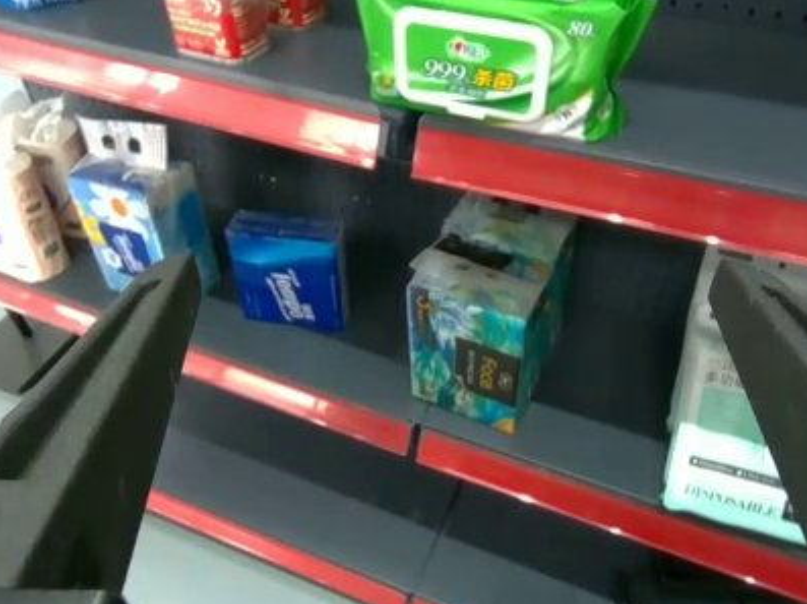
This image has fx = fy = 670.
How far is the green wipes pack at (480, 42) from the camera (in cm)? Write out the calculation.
True size ≈ 18.4 cm
Opposite edges: (365, 28), (625, 61)
Apparent size = sqrt((625 - 365)^2 + (61 - 28)^2) = 262 px
Depth = focal length * true size / apparent size = 670 * 18.4 / 262 = 47.1 cm
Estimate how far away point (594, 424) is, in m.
0.784
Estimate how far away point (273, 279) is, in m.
0.836
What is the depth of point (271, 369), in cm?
83.3
